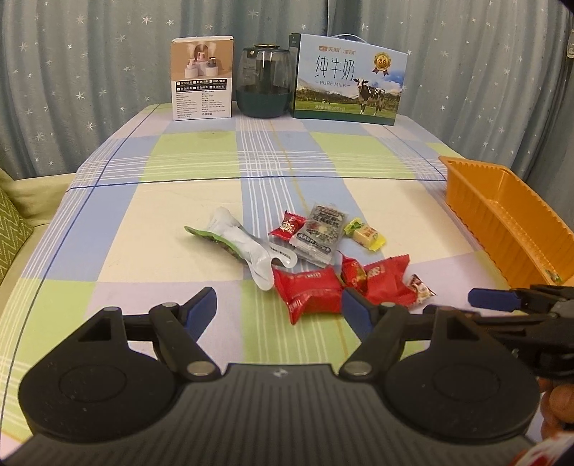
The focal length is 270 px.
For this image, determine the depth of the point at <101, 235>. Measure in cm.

25.8 centimetres or so.

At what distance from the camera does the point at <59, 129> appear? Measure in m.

I'd say 0.683 metres.

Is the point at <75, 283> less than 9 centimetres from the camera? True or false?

False.

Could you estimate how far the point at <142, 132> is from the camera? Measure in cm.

Somewhere near 47.9 centimetres.

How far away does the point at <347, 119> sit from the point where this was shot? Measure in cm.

59.7 centimetres from the camera.

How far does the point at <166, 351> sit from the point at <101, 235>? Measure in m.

About 0.257 metres, straight-line.

